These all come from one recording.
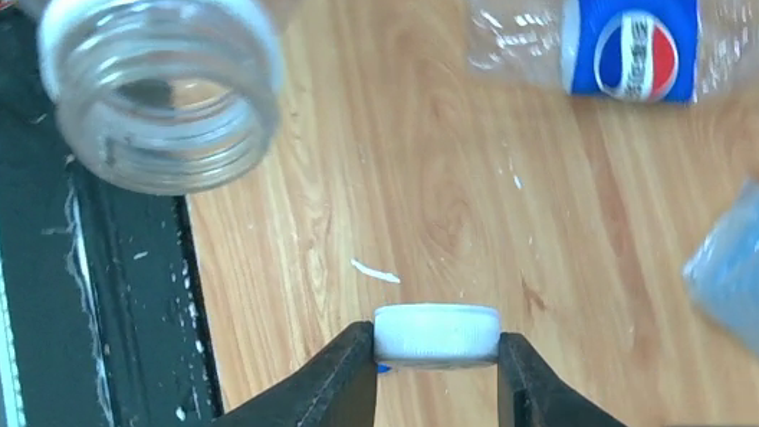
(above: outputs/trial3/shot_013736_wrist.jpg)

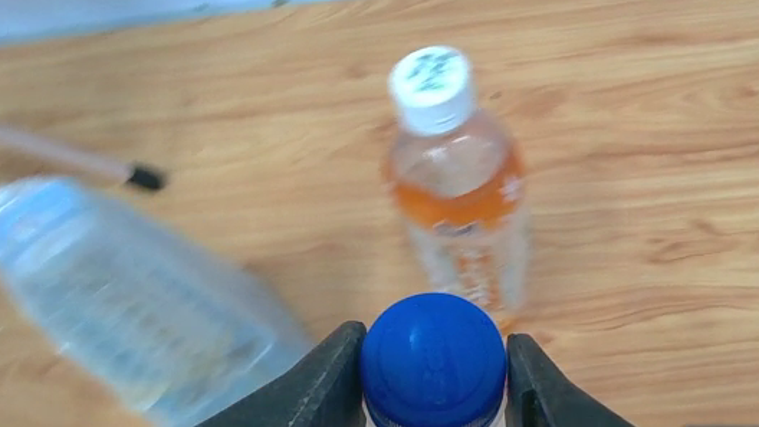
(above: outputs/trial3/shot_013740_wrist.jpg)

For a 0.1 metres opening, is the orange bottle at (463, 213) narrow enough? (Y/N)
Y
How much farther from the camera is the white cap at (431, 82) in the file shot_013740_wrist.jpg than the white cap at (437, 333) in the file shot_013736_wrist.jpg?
0.096 metres
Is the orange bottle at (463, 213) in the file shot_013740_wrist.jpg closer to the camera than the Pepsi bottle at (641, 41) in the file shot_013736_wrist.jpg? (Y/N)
Y
